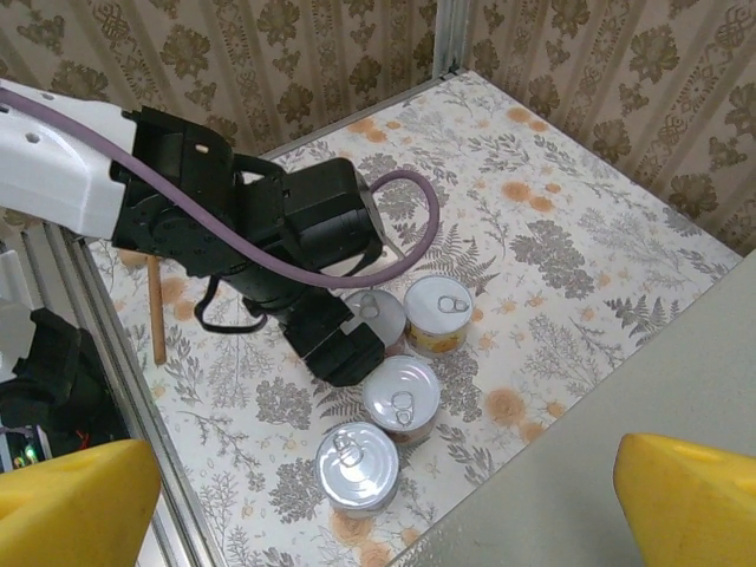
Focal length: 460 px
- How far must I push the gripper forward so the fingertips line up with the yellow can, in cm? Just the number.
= 37.5
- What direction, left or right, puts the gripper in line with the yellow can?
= right
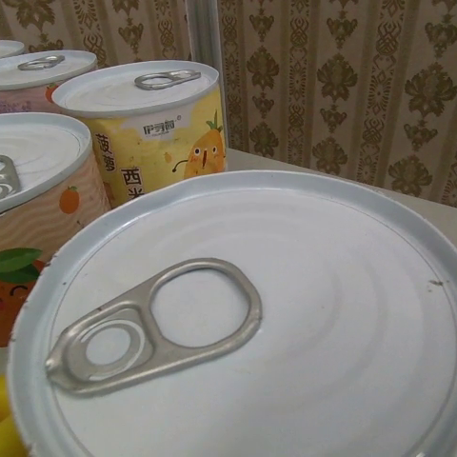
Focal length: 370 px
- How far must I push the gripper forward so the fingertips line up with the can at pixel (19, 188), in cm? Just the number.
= 2.4
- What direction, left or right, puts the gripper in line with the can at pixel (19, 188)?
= left
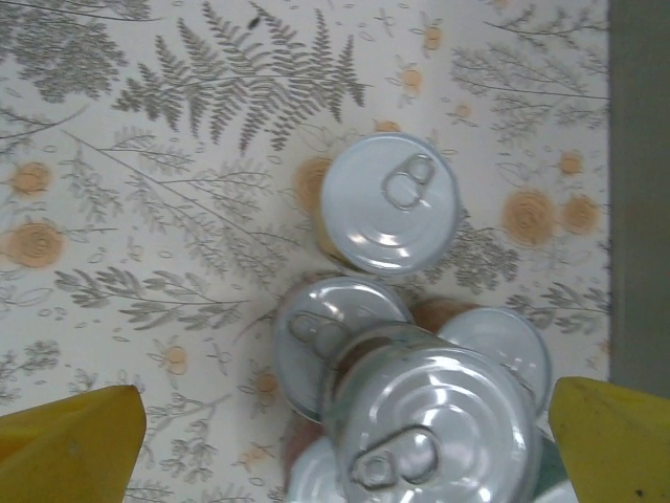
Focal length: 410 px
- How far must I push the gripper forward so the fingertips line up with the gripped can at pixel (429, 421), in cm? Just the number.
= 3.4
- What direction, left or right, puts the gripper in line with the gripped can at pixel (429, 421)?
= right
